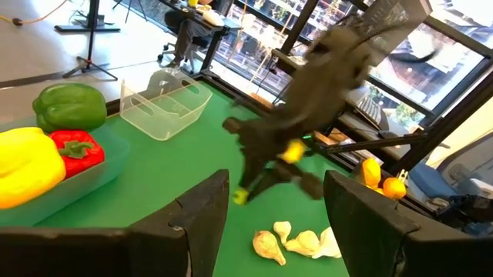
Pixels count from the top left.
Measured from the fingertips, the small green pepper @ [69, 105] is 14.0 inches away.
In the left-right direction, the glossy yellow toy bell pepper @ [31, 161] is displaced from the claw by 8.9 inches left.
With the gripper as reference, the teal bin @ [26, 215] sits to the left.
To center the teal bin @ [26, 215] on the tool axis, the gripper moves 10.7 inches left and 4.9 inches down.
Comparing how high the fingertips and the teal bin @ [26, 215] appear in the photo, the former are higher.
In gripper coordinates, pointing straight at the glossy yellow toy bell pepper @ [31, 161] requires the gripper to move down.
